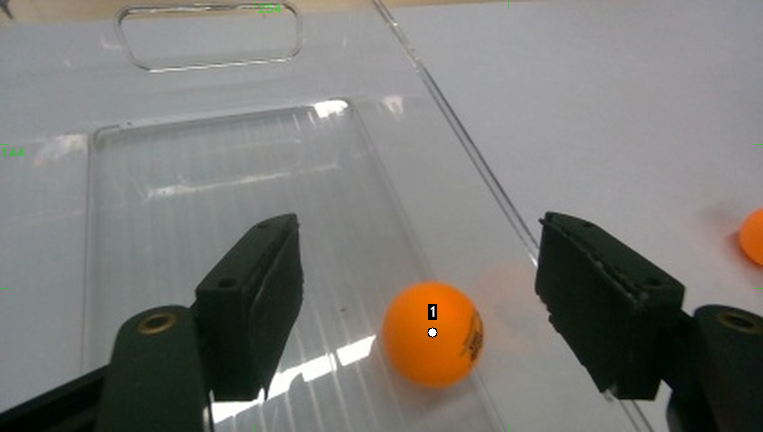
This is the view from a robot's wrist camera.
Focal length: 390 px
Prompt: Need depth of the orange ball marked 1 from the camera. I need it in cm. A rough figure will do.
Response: ~14 cm

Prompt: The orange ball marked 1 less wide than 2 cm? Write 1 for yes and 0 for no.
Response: 0

